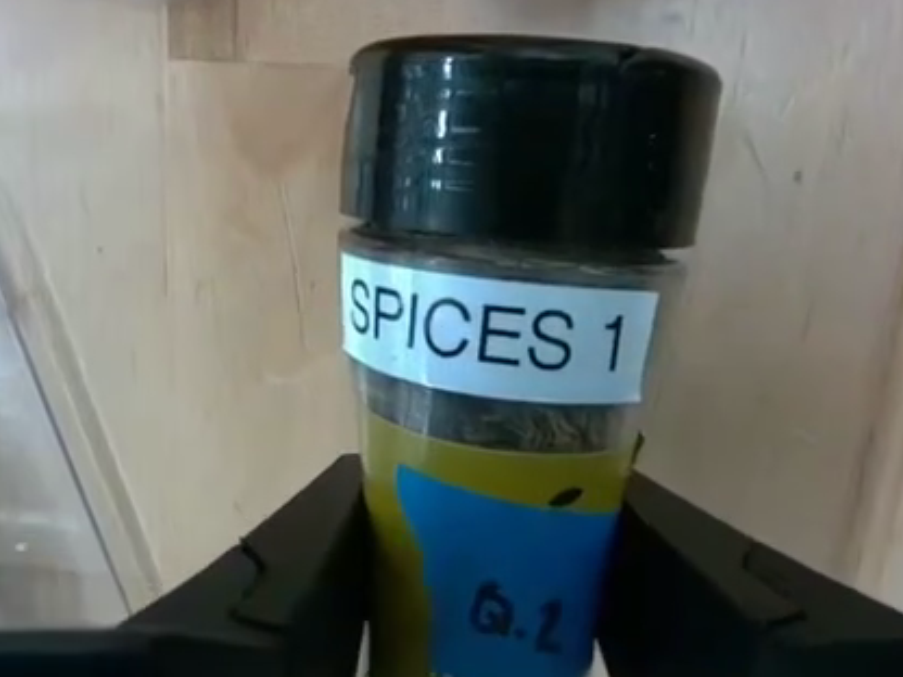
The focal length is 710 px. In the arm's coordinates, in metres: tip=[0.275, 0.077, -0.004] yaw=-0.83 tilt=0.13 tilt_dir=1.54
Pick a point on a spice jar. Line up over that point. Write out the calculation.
Spice jar: at (528, 142)
Where the gripper would land: (477, 480)
Error right in the picture: about 0.004 m
Error up in the picture: about 0.049 m
Picture right, in the arm's axes = (cos(yaw), sin(yaw)) = (cos(-0.83), sin(-0.83)) = (0.675, -0.738)
Picture up, in the arm's axes = (-sin(yaw), cos(yaw)) = (0.738, 0.675)
Move = error right * picture right + error up * picture up = 0.004 * (0.675, -0.738) + 0.049 * (0.738, 0.675) = (0.039, 0.030) m
Target = tip + move = (0.275, 0.077) + (0.039, 0.030) = (0.314, 0.107) m
Length of the move = sqrt(0.039^2 + 0.030^2) = 0.049 m
Lined up before moving (within 0.02 m)? 0.049 >= 0.02, so no
